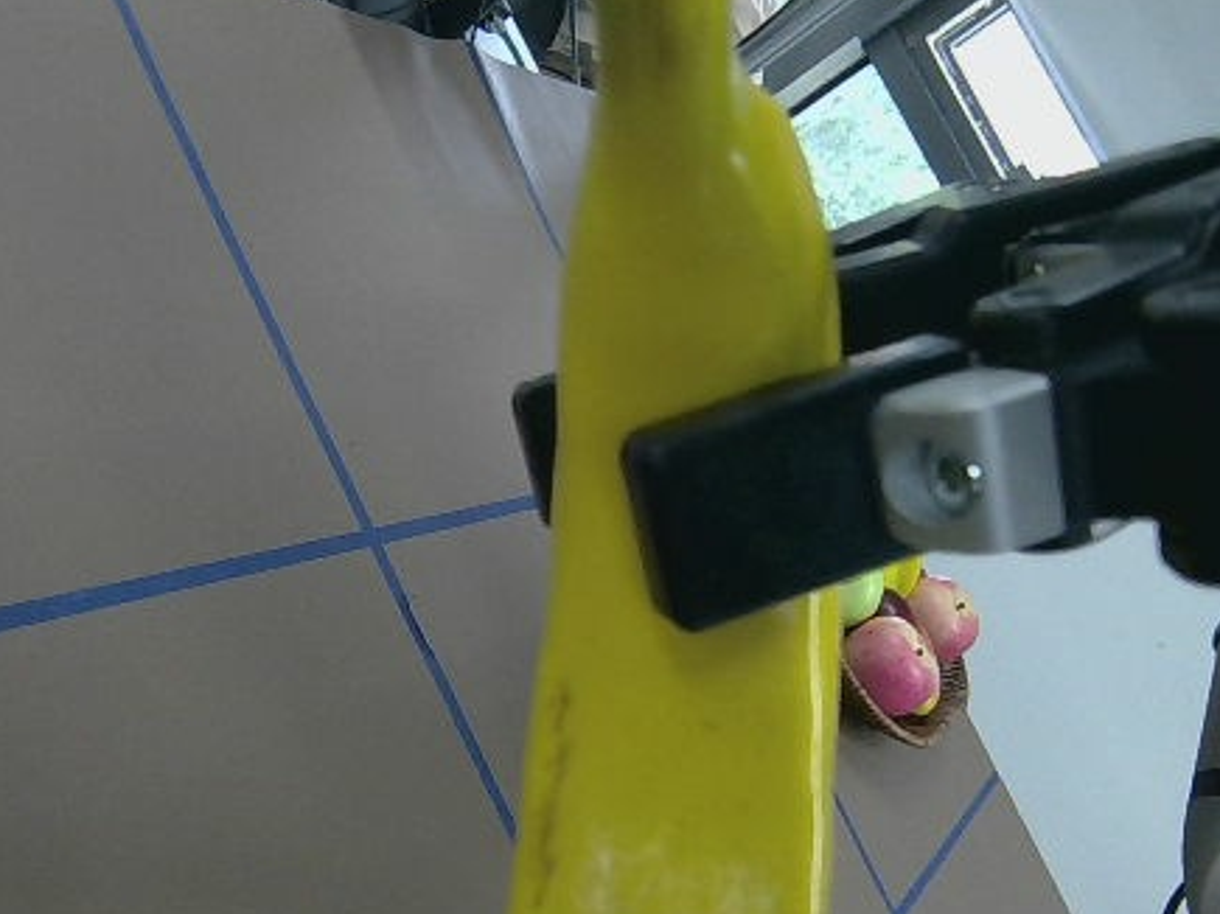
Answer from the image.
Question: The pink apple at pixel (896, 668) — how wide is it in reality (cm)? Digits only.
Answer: 6.6

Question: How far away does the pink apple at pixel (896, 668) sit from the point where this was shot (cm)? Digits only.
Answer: 110.0

